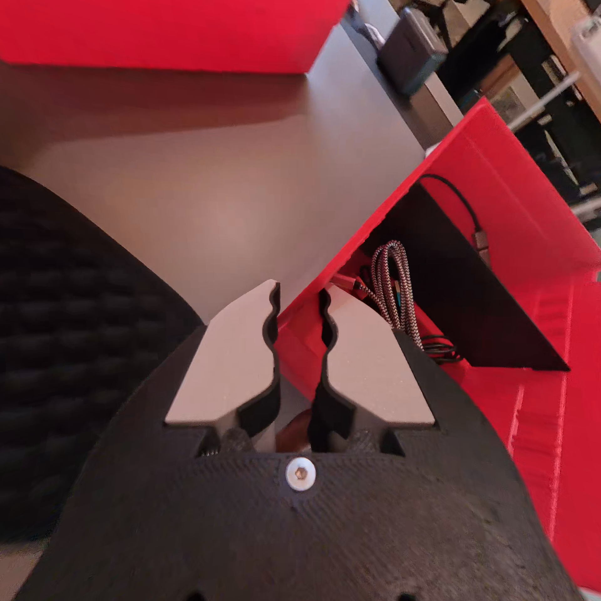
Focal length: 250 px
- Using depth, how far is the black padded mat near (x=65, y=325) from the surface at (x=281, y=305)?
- 5 inches
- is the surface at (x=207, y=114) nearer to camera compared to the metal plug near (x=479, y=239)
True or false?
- true
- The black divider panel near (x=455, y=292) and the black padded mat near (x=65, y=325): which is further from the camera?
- the black divider panel
